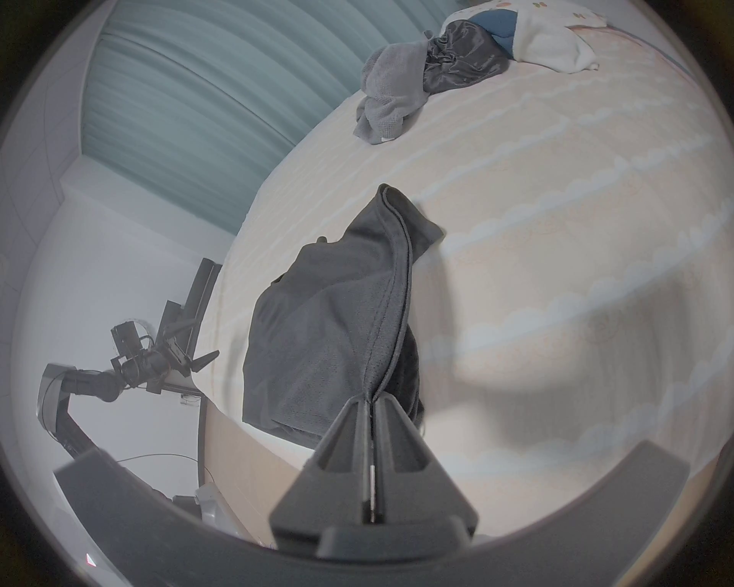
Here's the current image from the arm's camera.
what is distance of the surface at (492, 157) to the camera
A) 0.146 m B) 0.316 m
A
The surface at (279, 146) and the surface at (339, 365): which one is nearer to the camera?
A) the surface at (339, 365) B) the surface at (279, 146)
A
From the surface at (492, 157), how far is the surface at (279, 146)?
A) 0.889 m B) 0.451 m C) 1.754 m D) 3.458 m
C
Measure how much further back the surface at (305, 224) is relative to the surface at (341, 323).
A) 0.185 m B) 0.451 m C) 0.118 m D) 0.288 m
A
